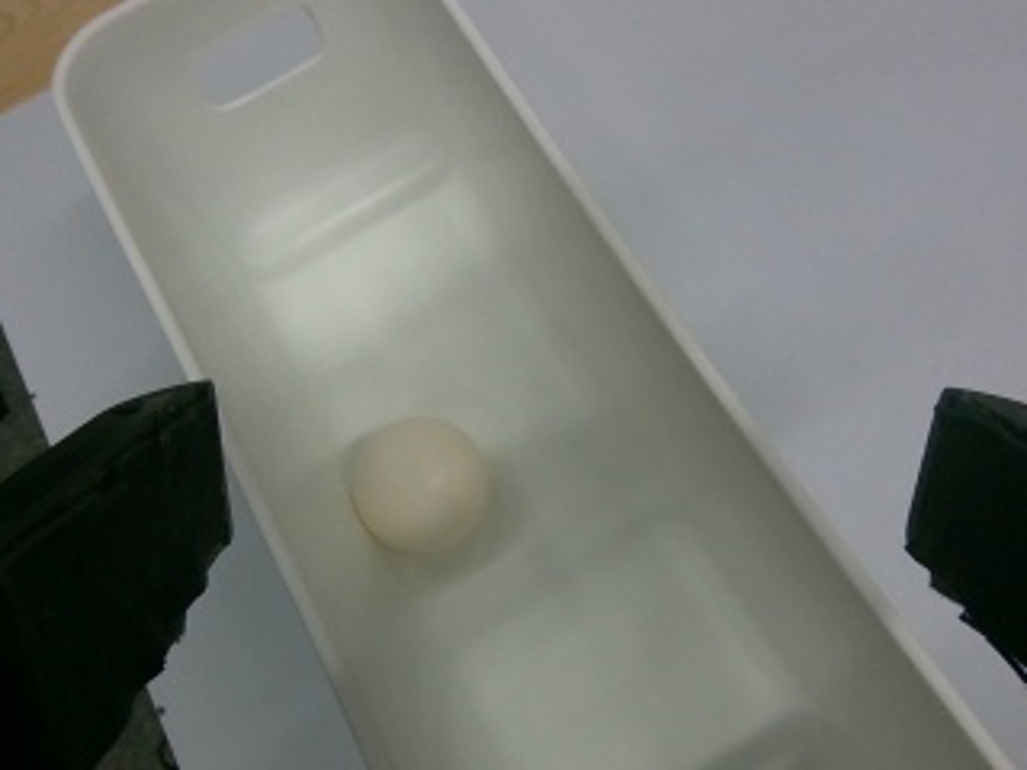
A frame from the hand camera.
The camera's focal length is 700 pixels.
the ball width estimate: 0.04m
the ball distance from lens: 0.22m
